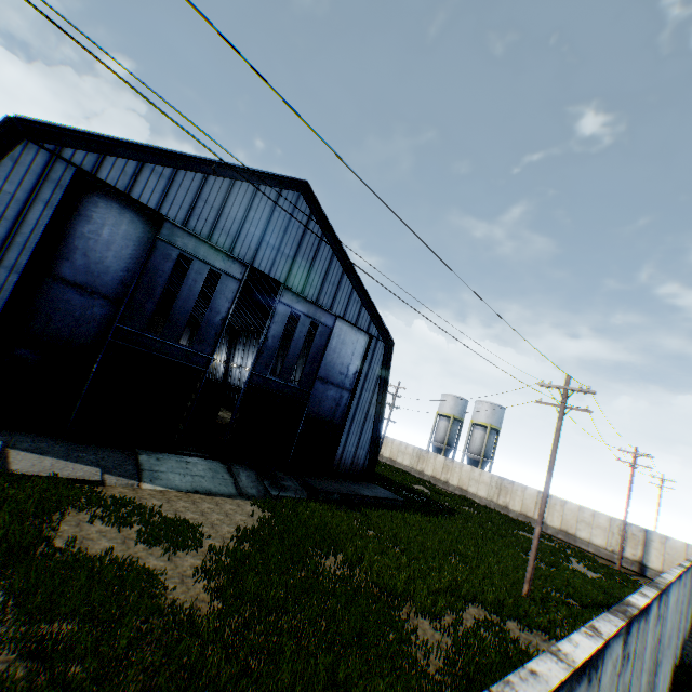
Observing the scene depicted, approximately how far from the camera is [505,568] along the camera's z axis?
16.8 meters

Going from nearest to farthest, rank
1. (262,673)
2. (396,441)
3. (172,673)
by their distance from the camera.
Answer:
(172,673)
(262,673)
(396,441)

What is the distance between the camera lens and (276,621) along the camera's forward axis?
25.7ft

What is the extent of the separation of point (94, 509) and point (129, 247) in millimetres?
11193

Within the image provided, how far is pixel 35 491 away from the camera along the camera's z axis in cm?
1005

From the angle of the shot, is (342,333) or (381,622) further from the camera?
(342,333)

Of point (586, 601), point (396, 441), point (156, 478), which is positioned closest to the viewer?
point (156, 478)

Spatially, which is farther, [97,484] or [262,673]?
[97,484]

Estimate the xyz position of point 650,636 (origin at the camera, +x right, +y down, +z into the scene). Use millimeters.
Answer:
(5574, 5316, 6336)

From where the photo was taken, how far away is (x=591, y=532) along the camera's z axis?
3181 cm

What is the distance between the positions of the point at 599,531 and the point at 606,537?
618mm

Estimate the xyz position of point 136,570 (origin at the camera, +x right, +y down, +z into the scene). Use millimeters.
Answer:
(-4913, 5269, 8125)

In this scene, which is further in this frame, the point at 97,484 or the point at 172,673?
the point at 97,484

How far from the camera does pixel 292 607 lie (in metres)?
8.45

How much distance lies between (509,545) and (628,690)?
68.5 feet

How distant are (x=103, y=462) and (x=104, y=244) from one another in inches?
366

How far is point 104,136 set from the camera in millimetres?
14383

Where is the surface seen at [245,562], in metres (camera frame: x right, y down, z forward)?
(-2.95, 6.39, 10.20)

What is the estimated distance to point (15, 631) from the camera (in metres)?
5.71

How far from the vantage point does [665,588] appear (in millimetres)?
7625

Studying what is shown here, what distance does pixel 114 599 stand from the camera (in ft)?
23.4

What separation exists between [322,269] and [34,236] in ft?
46.2

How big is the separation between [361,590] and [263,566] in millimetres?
3074
